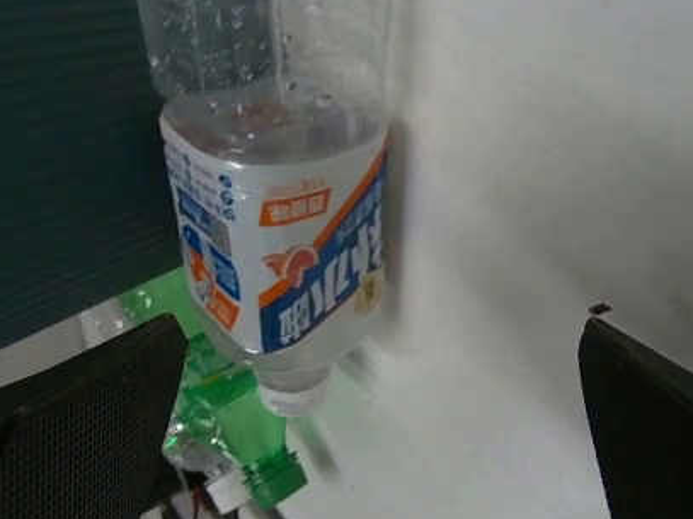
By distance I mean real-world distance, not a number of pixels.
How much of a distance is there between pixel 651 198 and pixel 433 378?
13.0cm

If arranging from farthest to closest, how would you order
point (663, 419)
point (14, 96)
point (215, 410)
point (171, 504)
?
1. point (171, 504)
2. point (215, 410)
3. point (14, 96)
4. point (663, 419)

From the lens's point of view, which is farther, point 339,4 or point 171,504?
point 171,504

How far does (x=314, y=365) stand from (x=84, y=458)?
0.458 feet

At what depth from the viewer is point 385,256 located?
25.6cm

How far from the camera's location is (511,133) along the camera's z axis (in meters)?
0.18

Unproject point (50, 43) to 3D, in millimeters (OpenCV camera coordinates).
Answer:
(-92, -67, 215)

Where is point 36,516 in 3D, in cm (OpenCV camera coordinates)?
(-4.3, 3.5, 9.6)

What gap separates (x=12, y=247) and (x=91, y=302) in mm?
59

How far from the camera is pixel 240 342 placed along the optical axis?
0.768ft

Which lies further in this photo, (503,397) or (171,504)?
(171,504)

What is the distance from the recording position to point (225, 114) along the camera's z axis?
194 millimetres

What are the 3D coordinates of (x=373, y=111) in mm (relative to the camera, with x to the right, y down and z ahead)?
(9, -47, 209)

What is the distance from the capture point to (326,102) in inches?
7.72

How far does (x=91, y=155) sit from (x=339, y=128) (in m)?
0.09

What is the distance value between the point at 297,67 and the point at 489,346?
11.0cm

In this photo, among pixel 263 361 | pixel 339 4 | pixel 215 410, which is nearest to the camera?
pixel 339 4

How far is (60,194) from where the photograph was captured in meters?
0.23

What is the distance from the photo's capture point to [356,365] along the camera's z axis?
1.017 feet

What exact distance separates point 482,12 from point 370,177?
6.3 cm

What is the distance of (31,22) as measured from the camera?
0.695 feet

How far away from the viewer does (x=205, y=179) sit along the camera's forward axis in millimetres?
204
